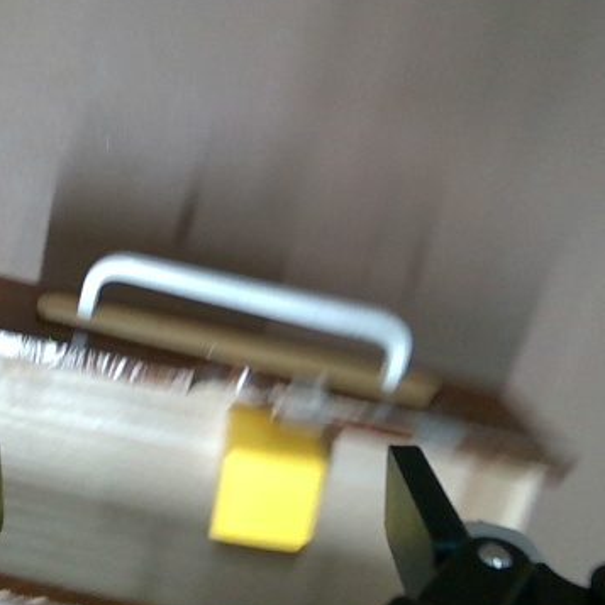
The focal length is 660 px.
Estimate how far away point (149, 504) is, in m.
0.391
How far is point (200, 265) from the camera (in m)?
0.480
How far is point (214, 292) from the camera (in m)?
0.327
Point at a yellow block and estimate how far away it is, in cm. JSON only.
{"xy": [275, 465], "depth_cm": 33.8}
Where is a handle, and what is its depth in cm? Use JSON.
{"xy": [353, 321], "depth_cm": 33.1}
